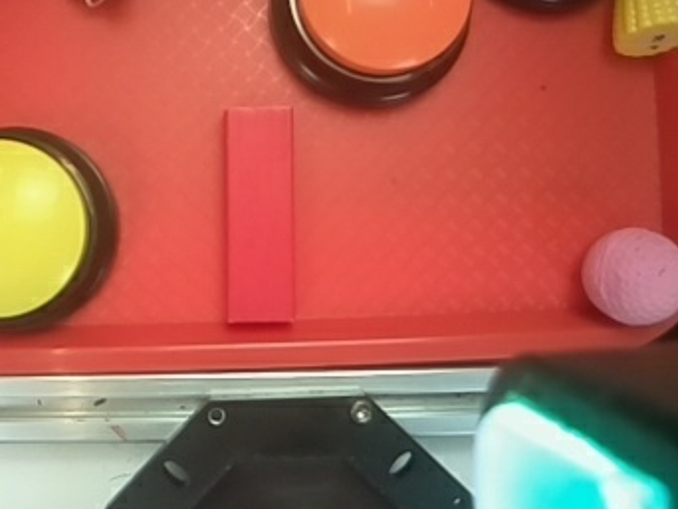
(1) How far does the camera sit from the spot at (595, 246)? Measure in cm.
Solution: It's roughly 29.8 centimetres from the lens.
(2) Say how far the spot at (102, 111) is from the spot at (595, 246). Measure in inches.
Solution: It's about 8.8 inches.
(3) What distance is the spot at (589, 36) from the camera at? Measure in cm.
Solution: Around 31.6 centimetres.
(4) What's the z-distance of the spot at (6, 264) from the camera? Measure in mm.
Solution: About 240 millimetres from the camera.
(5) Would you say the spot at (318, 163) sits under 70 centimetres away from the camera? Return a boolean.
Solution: true
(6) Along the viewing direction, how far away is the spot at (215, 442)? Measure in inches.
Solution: Its depth is about 10.5 inches.
